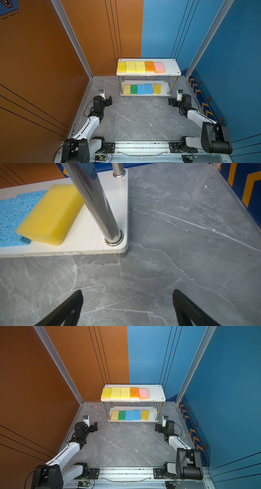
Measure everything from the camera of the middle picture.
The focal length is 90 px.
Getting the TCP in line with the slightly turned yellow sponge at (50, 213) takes 12.1 centimeters to the left and 5.9 centimeters up.
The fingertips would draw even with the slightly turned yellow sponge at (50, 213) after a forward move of 9.0 centimeters.
